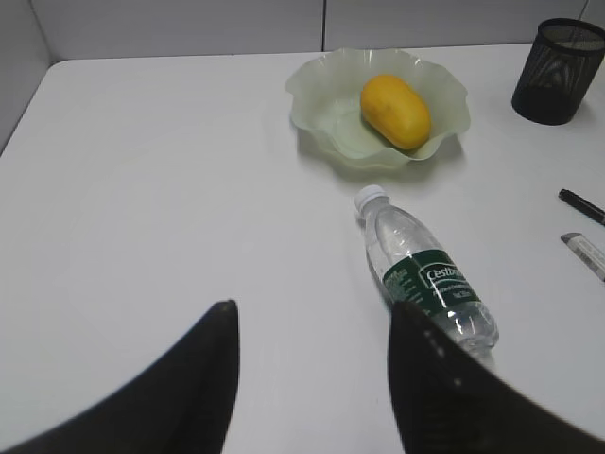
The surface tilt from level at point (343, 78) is 56 deg.
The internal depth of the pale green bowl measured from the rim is 5.1 centimeters.
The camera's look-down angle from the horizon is 50 deg.
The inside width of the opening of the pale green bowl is 18.8 centimeters.
